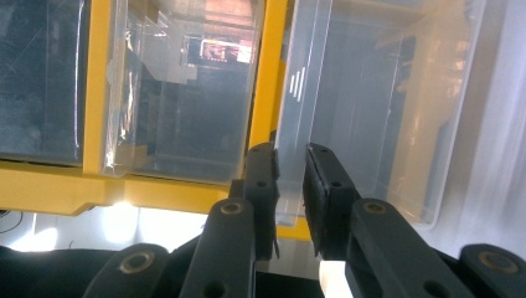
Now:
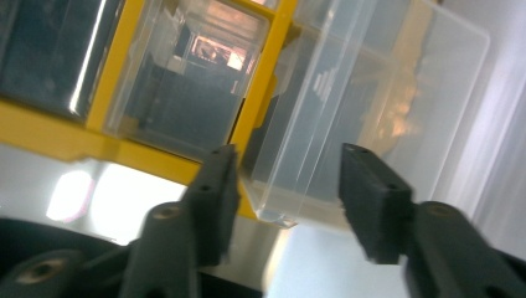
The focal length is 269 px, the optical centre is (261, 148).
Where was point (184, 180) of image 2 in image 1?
[201, 209]
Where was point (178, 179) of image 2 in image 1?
[194, 209]
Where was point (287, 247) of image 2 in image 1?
hidden
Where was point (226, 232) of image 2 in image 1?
on the gripper
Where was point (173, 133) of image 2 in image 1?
[180, 157]
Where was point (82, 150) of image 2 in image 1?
[84, 199]
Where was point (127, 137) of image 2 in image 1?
[130, 173]
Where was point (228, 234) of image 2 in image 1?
on the gripper
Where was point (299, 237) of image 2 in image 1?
hidden
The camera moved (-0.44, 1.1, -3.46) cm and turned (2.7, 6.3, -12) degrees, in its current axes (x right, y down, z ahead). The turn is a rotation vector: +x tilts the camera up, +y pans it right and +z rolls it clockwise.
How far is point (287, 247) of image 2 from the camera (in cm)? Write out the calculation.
In image 1: hidden, so can't triangulate
Estimated depth ≈ 33.3 cm
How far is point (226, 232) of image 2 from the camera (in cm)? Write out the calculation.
In image 1: it moves with the camera, so can't triangulate
Estimated depth ≈ 8.2 cm
